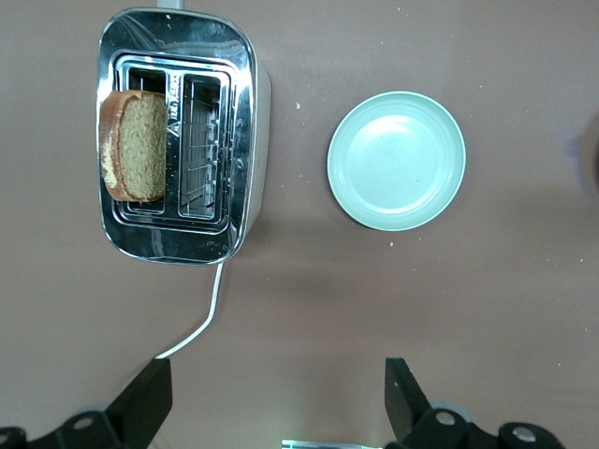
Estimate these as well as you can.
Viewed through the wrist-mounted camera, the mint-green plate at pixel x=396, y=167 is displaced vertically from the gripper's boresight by 11.9 centimetres up.
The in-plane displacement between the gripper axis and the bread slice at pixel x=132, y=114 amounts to 14.2 centimetres left and 15.0 centimetres up.
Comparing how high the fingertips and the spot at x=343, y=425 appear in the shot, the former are higher.
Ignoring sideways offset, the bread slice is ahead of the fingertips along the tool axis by 17.1 centimetres.
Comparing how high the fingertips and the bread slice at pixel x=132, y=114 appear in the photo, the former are lower.
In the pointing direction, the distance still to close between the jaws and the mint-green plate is 38.5 centimetres.
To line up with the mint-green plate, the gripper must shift right.
